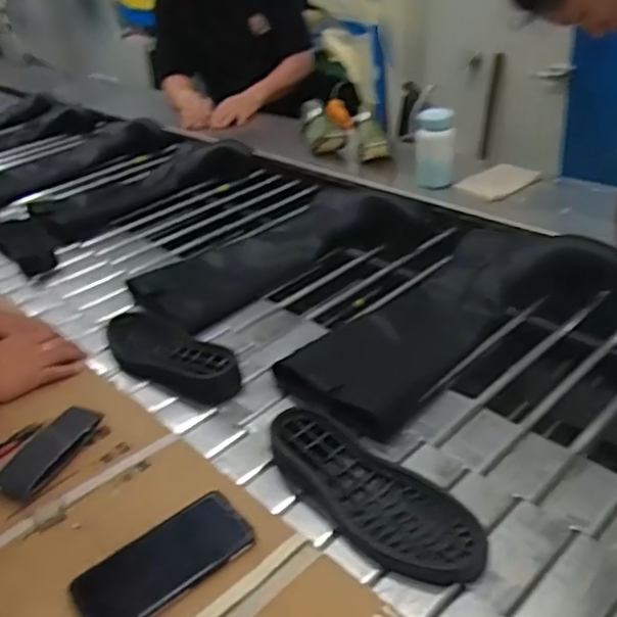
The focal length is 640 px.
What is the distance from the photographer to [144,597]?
0.572m

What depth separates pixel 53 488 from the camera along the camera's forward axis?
69.0 centimetres

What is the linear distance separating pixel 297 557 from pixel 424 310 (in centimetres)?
45.7

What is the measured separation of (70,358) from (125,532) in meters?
0.329

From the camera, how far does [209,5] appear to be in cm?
190.1

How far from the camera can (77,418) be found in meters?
0.759

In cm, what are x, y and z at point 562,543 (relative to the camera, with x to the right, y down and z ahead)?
(24.8, 23.0, 62.6)

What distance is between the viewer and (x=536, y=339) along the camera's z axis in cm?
90.8

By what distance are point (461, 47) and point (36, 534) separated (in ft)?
4.103

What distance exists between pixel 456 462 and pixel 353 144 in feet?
3.003

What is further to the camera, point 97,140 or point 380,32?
point 97,140

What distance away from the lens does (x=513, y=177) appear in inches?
49.23

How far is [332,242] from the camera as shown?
3.825 feet

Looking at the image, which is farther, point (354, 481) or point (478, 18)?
point (478, 18)

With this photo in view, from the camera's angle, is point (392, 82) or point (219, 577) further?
point (392, 82)

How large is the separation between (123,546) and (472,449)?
394mm

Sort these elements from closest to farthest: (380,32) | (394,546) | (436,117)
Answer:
(394,546) < (436,117) < (380,32)

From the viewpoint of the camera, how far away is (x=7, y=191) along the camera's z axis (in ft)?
5.145

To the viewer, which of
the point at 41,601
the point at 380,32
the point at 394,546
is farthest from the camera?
the point at 380,32

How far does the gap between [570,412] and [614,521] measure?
44.8 centimetres

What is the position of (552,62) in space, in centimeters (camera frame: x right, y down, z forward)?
(48.7, -49.1, 127.8)

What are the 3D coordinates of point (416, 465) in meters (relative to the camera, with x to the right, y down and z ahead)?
(0.122, 0.177, 0.723)

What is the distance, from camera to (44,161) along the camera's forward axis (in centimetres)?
163.8
